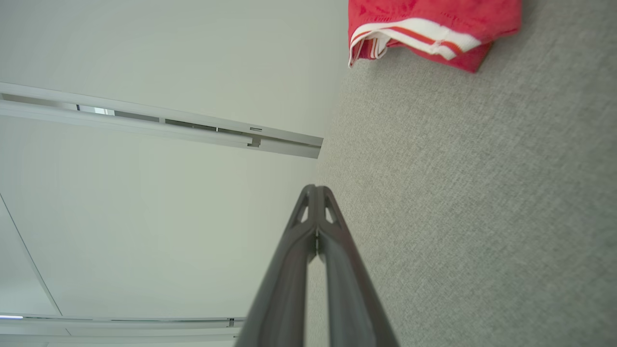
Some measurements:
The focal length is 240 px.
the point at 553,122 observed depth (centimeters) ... 10.4
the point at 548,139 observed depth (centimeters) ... 10.6
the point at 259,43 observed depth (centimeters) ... 58.3
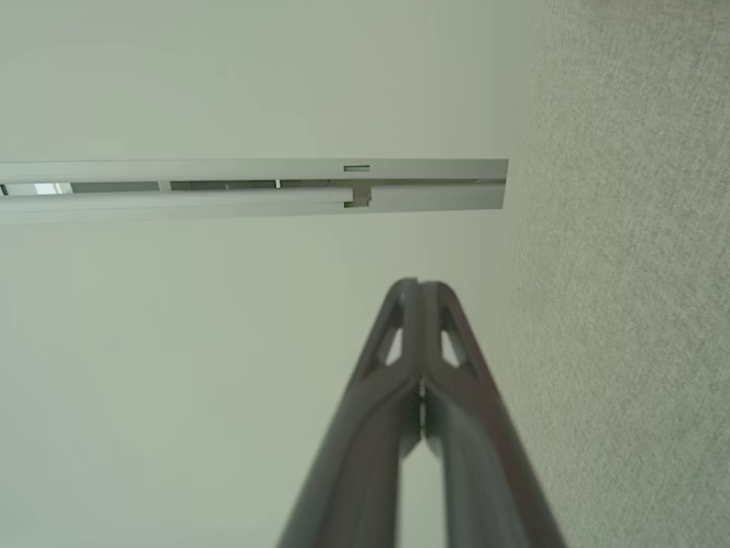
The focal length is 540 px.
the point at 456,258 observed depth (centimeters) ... 78.4
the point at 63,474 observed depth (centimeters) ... 92.0
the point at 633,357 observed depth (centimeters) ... 22.1
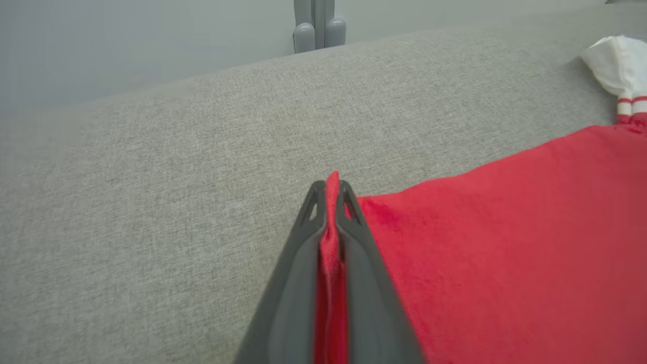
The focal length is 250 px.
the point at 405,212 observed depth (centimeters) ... 12.4
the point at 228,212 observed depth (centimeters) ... 13.0
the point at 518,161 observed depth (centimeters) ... 14.2
